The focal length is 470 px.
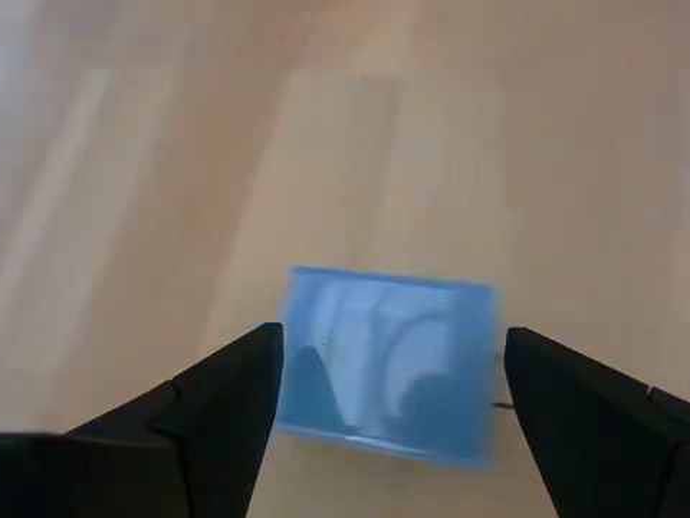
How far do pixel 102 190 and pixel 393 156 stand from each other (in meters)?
0.113

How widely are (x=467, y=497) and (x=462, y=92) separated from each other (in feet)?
0.437

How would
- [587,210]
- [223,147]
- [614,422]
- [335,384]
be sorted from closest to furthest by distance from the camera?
[614,422], [335,384], [587,210], [223,147]

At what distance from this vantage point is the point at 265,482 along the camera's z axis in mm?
135

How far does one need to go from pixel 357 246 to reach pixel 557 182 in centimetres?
6.9

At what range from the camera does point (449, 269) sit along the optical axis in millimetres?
148

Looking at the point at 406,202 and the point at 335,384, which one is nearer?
the point at 335,384

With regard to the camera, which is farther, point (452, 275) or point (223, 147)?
point (223, 147)

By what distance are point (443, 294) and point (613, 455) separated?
0.183 feet

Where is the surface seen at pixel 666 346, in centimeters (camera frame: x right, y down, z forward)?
(9.1, 2.5, 13.0)

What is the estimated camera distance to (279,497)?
13.3 centimetres

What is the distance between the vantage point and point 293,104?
7.10 inches

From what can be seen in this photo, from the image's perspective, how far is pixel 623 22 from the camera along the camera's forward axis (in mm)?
168

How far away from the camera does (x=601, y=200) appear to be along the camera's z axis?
14.7 centimetres

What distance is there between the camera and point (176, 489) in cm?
5.7

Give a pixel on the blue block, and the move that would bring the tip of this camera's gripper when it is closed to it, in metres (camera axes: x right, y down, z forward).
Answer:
(385, 361), offset (-0.001, 0.005, 0.005)

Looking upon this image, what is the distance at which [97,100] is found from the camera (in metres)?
0.199

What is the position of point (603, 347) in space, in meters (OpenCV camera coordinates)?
(0.074, 0.026, 0.132)
